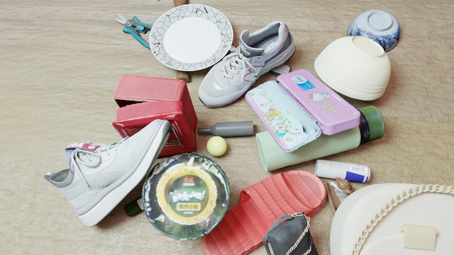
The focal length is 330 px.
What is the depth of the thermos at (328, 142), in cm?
61.4
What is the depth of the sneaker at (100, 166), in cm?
55.4
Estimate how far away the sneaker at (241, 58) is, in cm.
65.9
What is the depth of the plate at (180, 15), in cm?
74.0
